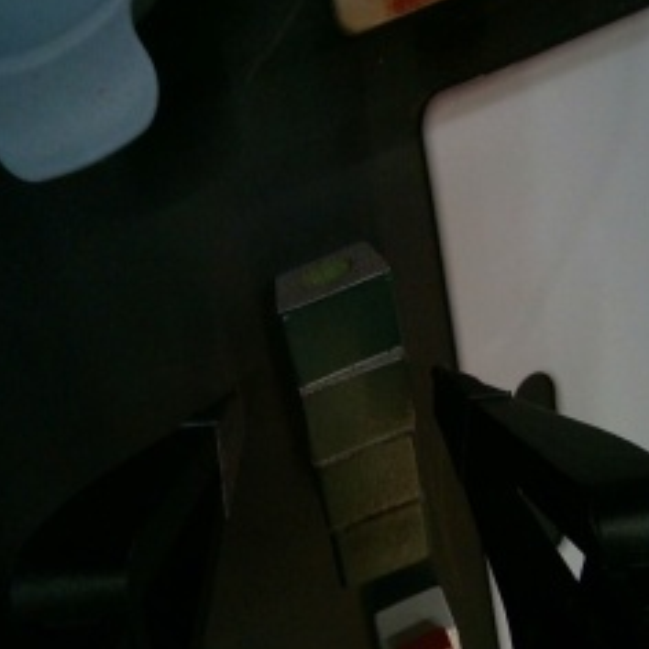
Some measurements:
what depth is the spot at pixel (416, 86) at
15.7 cm, roughly.
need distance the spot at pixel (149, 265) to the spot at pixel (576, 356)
Best guess: 18.1 cm.
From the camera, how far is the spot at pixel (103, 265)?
That's 16.2 cm.
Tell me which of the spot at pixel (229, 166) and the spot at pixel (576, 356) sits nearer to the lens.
The spot at pixel (229, 166) is nearer.
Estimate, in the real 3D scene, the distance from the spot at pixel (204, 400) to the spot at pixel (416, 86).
Best guess: 12.2 cm.
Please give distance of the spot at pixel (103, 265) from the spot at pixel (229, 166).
Approximately 5.5 cm.
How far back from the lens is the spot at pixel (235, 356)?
17.4 cm or so.
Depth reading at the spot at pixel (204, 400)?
The camera is 17.7 cm from the spot at pixel (204, 400).
